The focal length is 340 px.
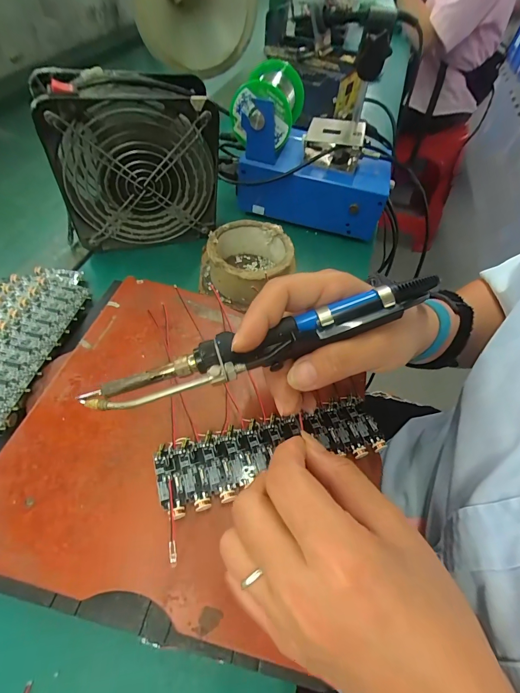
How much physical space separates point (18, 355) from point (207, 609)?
220 mm

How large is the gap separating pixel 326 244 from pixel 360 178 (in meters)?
0.085

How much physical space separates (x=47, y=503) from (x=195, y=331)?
0.153 meters

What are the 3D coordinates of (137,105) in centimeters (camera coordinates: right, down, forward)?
(-10.1, -19.8, 27.7)

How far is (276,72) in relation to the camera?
39.5 centimetres

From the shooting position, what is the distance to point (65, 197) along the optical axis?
32.1 centimetres

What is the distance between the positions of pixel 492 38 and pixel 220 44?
99.3cm

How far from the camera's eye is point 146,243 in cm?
38.8

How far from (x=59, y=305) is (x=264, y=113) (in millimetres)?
283

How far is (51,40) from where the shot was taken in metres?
0.705

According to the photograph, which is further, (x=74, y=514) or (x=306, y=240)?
(x=306, y=240)

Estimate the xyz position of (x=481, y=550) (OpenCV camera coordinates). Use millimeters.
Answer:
(123, 113, 187)

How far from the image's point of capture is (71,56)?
0.651m

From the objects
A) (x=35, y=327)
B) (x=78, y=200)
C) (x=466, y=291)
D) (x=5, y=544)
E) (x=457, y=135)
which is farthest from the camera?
(x=457, y=135)

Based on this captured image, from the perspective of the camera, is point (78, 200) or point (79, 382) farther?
point (78, 200)

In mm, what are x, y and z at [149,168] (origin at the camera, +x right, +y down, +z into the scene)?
(-104, -168, 318)

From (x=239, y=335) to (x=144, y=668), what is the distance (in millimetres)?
195

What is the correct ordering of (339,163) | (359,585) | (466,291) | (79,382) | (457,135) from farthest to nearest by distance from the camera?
(457,135), (339,163), (466,291), (79,382), (359,585)

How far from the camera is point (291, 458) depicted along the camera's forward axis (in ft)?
0.509

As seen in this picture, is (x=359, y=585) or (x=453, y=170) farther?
(x=453, y=170)

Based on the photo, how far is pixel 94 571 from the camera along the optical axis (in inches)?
7.30

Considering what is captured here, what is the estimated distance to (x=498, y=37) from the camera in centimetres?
103.9

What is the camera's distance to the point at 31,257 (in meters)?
0.372
